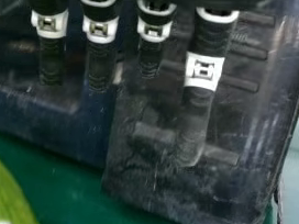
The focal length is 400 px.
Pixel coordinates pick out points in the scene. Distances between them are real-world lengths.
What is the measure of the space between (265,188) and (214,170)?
3.2cm

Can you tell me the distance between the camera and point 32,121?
0.998 feet

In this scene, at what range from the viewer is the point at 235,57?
0.709 feet

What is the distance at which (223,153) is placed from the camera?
23.1 cm

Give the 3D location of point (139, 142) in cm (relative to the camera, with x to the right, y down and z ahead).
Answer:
(-0.6, 1.9, 24.6)

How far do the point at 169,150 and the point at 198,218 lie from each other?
4.7 cm

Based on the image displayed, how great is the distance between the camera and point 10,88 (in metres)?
0.312

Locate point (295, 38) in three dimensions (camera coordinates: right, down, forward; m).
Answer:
(0.078, -0.038, 0.205)

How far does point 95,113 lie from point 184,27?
97mm

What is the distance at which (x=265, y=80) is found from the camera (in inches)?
8.44

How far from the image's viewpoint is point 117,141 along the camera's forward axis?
25.0cm

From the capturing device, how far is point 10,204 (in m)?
0.171

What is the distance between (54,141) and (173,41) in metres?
0.131

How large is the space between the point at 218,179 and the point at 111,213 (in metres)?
0.077

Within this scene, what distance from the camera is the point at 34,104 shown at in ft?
0.985

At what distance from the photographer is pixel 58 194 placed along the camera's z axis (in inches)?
10.70

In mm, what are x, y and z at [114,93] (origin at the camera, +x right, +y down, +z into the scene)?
(-24, -12, 274)
